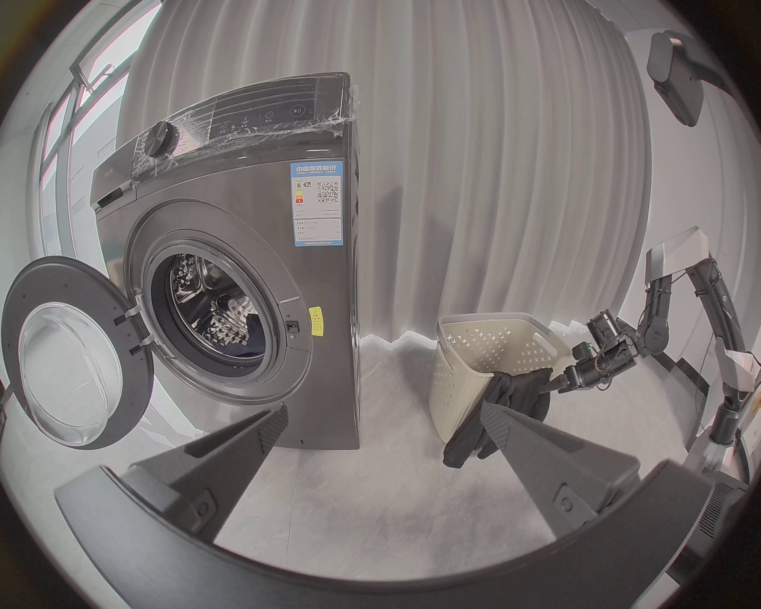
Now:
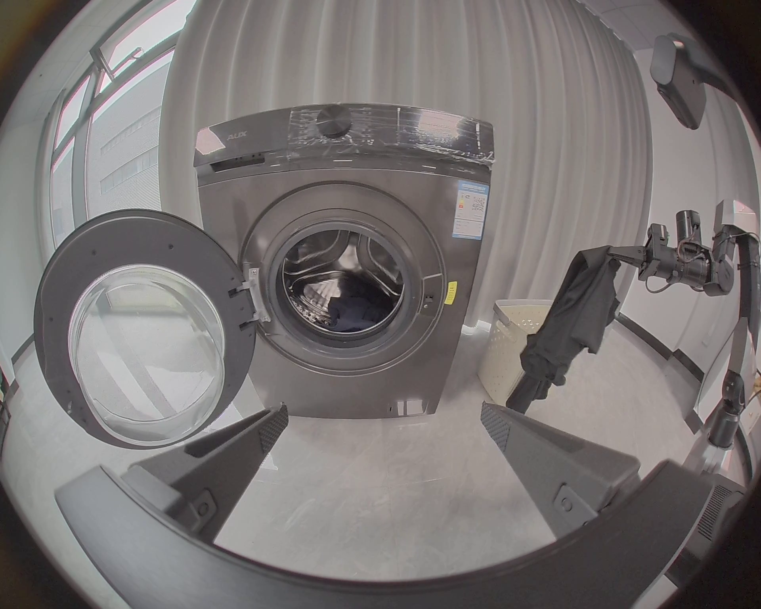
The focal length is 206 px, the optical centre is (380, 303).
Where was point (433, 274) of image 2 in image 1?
[289, 298]
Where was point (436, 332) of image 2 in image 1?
[317, 368]
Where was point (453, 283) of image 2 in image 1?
[316, 309]
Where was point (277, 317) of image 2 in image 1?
[165, 341]
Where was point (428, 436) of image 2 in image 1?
[347, 474]
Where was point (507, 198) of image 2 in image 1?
[470, 188]
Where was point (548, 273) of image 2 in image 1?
[530, 276]
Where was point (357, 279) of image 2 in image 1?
hidden
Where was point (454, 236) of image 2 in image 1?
[298, 246]
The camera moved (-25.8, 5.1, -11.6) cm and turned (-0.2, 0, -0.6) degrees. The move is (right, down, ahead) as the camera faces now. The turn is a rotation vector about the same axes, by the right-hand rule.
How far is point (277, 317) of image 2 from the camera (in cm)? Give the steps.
Match in image 1: (165, 341)
Lens distortion: too large to triangulate
Estimated depth ≈ 45.2 cm
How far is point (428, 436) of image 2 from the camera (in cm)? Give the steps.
Match in image 1: (347, 474)
Lens distortion: too large to triangulate
Estimated depth ≈ 60.1 cm
